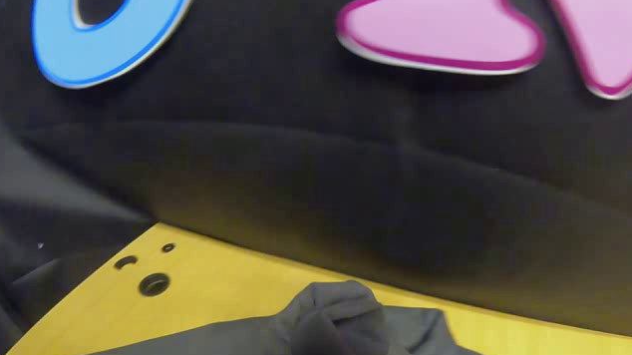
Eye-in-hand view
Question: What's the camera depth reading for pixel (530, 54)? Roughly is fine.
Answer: approx. 15 centimeters

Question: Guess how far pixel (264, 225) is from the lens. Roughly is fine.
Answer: approx. 41 centimeters

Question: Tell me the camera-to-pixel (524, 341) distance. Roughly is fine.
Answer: approx. 30 centimeters

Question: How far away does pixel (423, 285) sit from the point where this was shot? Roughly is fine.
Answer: approx. 38 centimeters

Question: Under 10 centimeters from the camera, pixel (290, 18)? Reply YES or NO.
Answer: NO

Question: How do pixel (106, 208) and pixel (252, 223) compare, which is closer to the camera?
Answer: pixel (252, 223)

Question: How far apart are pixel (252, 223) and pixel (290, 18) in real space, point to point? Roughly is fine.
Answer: approx. 30 centimeters

